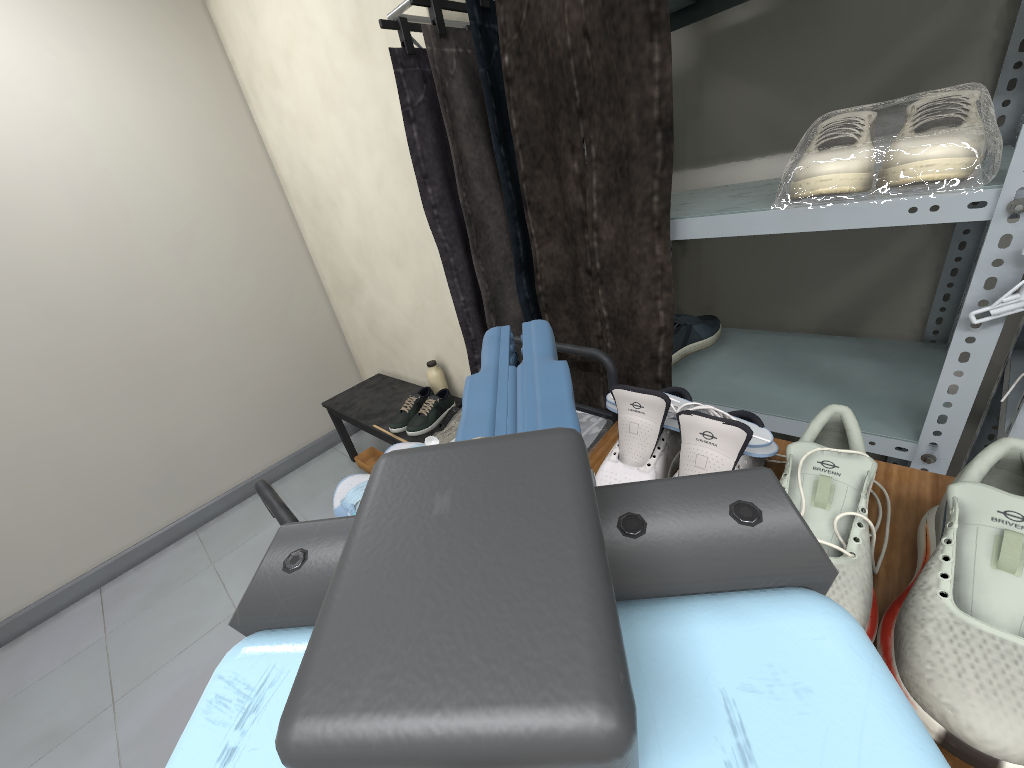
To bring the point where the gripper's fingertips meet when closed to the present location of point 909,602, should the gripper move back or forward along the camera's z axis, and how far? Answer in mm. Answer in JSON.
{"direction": "forward", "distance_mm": 203}

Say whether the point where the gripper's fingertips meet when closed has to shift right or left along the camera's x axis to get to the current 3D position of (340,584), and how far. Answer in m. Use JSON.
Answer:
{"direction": "left", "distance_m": 0.023}

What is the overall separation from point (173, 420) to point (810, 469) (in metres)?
2.557

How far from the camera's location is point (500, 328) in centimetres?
14.7

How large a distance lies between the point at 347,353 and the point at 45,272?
4.275ft

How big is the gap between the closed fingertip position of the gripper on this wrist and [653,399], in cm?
44.0

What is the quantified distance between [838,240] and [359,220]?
175.5cm

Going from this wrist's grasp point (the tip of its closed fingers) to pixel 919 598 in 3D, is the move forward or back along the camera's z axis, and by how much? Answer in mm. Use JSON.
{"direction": "forward", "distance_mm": 197}

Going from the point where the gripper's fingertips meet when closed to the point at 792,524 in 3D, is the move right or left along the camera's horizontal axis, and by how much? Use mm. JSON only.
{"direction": "right", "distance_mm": 38}

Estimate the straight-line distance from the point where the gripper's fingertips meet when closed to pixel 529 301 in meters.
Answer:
0.852

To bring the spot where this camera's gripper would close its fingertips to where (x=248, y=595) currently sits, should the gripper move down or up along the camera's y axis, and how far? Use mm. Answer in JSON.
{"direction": "down", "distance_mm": 49}

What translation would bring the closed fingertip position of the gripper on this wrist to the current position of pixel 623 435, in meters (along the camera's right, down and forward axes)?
(0.163, 0.089, 0.440)

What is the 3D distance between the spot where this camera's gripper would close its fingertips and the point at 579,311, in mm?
723

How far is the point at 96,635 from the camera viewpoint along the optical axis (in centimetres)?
164.9

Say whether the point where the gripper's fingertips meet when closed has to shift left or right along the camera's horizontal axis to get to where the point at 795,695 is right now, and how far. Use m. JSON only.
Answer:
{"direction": "right", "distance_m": 0.028}

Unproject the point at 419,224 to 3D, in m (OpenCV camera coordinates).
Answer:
(-0.361, -0.623, 1.554)

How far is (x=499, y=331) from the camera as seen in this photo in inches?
5.73

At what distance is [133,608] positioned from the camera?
1.738m

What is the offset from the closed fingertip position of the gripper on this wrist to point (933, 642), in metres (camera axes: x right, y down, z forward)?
(0.340, 0.223, 0.167)

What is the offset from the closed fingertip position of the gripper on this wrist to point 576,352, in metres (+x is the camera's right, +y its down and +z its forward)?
(0.125, -0.051, 0.639)
